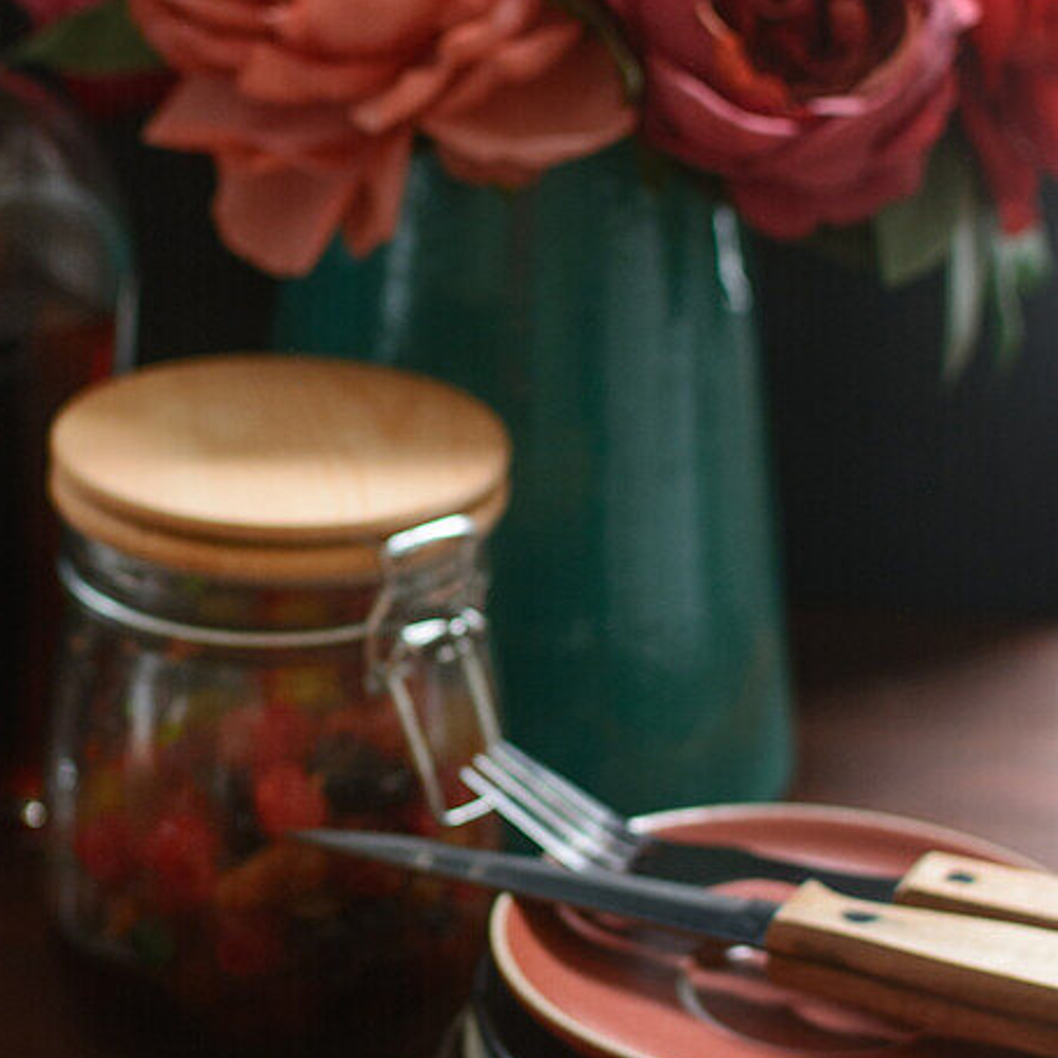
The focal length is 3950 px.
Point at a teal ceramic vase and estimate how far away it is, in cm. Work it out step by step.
Position in the image: (601, 459)
Edges: (426, 156), (719, 796)
Size in the image = √((719 − 426)² + (796 − 156)²) = 704 px
Real size ≈ 17.4 cm
Depth = focal length × real size / size in the image = 3950 × 17.4 / 704 = 97.6 cm
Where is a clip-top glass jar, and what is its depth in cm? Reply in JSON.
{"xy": [273, 694], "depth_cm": 88.2}
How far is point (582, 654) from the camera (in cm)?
98.5
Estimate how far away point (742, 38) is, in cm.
89.4
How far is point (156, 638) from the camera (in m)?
0.891
